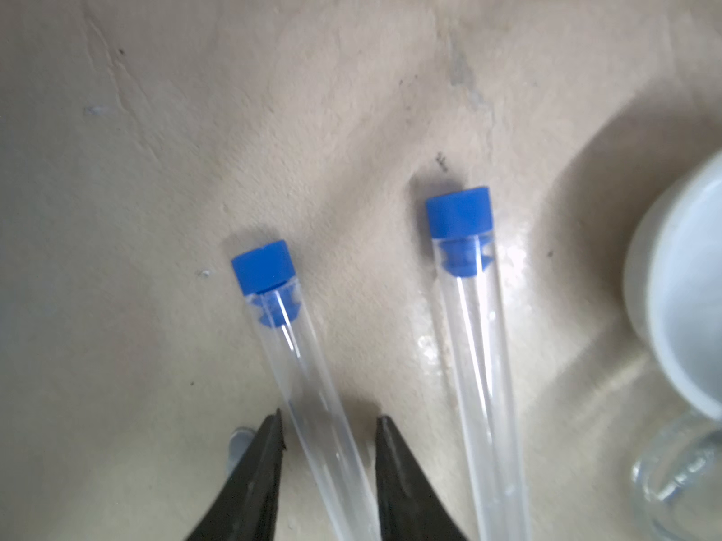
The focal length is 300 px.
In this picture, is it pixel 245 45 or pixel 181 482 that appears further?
pixel 181 482

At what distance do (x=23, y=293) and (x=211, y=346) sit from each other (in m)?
0.06

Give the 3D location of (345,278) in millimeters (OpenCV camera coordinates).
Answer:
(-5, 2, 91)

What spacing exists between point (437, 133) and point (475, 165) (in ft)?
0.04

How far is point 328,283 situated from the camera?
0.300 ft

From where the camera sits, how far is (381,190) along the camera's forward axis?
87mm

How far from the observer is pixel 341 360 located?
9.6cm

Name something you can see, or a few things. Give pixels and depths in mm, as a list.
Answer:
- blue-capped test tube (285, 346): 94 mm
- bench (100, 235): 84 mm

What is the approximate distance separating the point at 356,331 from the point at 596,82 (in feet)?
0.30

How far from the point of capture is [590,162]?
0.09 meters

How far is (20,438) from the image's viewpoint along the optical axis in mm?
95

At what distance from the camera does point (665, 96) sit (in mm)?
87

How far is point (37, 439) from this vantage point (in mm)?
95

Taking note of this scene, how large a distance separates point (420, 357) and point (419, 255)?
0.098 ft

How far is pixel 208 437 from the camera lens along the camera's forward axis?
0.322 ft

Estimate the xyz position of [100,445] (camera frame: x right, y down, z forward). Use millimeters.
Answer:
(-90, 57, 97)
